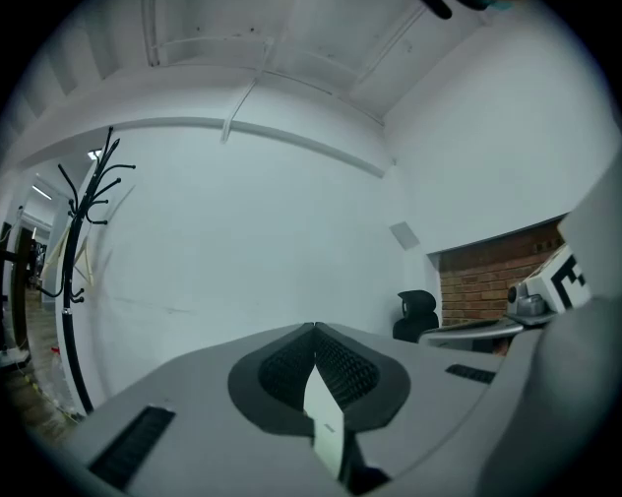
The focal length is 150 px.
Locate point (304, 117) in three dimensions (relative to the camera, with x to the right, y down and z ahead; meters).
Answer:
(-0.052, -1.040, 0.955)

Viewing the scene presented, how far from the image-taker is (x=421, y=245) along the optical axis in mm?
946

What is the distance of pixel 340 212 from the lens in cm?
91.5

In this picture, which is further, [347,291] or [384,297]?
[384,297]

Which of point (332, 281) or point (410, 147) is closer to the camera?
point (332, 281)

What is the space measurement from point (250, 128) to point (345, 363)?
1.213 meters

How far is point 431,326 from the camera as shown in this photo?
2.355 feet

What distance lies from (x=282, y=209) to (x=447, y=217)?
106.9cm

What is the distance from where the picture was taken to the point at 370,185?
1107 millimetres

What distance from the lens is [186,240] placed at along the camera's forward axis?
0.566 m

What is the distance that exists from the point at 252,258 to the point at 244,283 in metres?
0.122

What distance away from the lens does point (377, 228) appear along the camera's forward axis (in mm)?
1006

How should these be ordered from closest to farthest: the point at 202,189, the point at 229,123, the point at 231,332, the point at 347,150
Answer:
the point at 231,332
the point at 202,189
the point at 229,123
the point at 347,150

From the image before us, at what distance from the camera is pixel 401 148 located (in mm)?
1160

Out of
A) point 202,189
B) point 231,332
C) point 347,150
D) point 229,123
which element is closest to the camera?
point 231,332

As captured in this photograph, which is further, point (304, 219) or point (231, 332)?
point (304, 219)

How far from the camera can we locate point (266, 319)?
62.0 cm

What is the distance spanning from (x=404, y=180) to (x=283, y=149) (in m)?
1.011

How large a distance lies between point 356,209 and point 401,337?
32.07 inches

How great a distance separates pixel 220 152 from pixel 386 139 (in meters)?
1.650

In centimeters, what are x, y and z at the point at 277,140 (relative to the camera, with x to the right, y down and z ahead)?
(-23.4, -74.6, 88.0)

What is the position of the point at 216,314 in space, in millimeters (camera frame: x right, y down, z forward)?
(-407, 283, 547)

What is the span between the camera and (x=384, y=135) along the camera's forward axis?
4.497 ft
